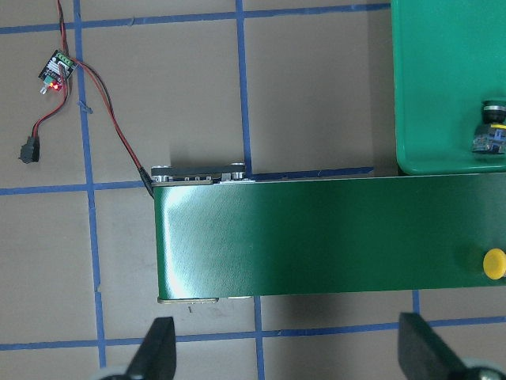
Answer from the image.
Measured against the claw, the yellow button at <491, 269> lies right.
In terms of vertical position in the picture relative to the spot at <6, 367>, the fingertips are further up.
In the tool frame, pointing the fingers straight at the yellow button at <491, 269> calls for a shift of 11.3 in to the right and 3.0 in down.
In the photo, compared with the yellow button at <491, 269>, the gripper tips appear lower.
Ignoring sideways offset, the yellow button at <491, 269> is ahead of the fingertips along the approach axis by 11.9 in.
